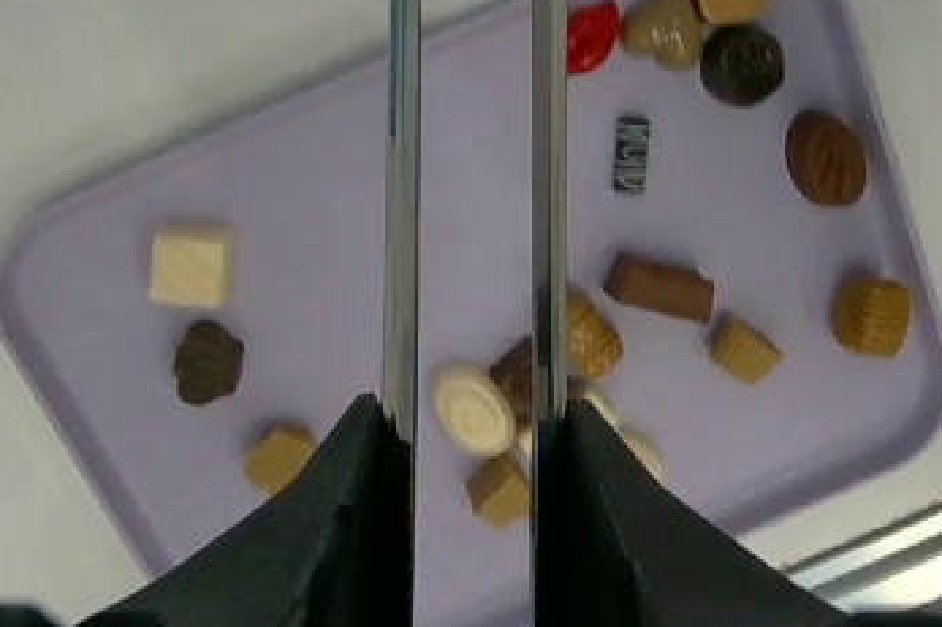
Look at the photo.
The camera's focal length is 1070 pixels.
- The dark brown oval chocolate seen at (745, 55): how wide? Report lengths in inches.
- Approx. 1.1 inches.
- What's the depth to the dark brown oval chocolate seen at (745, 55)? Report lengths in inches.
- Approx. 14.1 inches.
